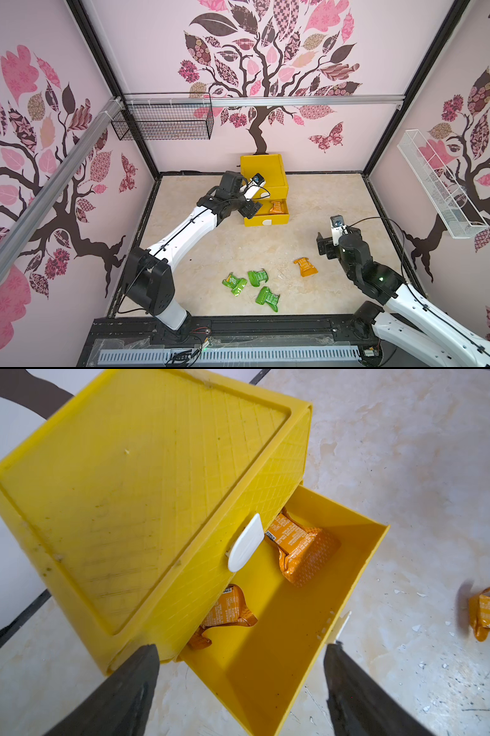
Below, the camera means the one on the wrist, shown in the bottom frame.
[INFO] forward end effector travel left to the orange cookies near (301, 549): 5.5 inches.
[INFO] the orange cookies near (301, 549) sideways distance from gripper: Right: 2.8 inches.
